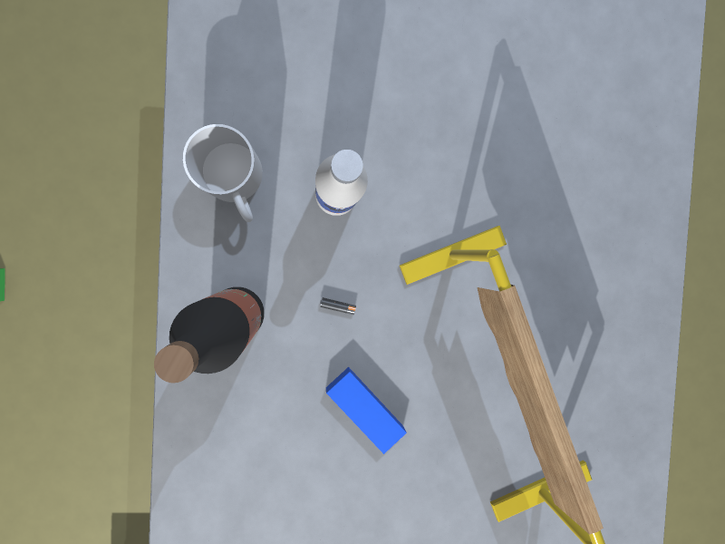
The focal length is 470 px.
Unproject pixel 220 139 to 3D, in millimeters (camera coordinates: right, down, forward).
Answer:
(-189, -177, 623)

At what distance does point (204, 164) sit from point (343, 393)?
37.3 cm

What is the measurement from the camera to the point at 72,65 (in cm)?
137.4

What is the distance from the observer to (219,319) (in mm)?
459

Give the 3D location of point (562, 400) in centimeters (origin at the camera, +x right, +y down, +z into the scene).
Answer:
(30.8, 19.8, 72.2)

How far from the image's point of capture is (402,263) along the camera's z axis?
688 millimetres

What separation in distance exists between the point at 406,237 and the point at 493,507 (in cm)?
42.8

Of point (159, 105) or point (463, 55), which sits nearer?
point (463, 55)

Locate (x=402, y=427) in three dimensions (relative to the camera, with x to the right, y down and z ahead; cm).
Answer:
(5.8, 22.5, 67.8)

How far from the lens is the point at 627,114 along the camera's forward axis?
28.04 inches

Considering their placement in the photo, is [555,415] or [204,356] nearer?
[204,356]

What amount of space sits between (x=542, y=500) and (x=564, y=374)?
0.631ft

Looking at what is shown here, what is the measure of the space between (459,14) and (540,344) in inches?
19.79

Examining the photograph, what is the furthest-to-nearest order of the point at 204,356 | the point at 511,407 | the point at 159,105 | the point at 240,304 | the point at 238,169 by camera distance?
the point at 159,105 → the point at 511,407 → the point at 238,169 → the point at 240,304 → the point at 204,356

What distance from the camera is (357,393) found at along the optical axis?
0.661m

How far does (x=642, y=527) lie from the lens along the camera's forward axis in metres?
0.745

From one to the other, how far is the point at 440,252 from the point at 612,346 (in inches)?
12.30

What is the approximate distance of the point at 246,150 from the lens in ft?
2.146

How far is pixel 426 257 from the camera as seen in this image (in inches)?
26.71

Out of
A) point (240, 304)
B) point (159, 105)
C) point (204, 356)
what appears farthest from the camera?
point (159, 105)

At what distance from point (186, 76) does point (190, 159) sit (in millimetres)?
145

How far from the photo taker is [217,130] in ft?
1.901

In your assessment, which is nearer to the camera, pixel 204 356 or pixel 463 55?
pixel 204 356
